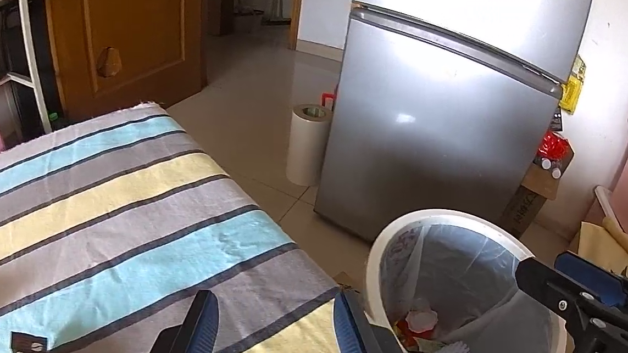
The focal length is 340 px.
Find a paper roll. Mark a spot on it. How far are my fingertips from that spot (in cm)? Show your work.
Where the fingertips would meet: pixel (278, 298), depth: about 13.1 cm
Paper roll: pixel (311, 119), depth: about 98.8 cm
Forward = object depth - fingertip depth = 98.8 - 13.1 = 85.7 cm
Right of the fingertips: about 9.8 cm
Down from the fingertips: about -30.8 cm
Distance = sqrt(forward^2 + right^2 + down^2) = sqrt(85.7^2 + 9.8^2 + (-30.8)^2) = 91.6 cm
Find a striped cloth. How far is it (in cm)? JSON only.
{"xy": [85, 239], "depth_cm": 24.1}
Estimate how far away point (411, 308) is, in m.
0.452
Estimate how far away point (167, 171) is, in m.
0.314
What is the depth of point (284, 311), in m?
0.214
